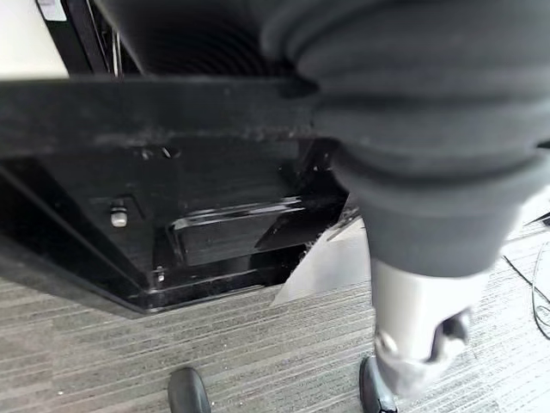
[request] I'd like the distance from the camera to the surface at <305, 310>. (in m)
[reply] about 0.691 meters
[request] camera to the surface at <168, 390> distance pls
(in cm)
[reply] about 55.6 centimeters
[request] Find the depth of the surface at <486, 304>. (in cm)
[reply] about 83.3 centimeters
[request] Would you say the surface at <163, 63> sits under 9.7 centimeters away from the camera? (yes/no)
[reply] yes
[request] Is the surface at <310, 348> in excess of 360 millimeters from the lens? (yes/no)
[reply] yes
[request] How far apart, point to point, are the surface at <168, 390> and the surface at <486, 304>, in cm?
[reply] about 92.9 centimeters
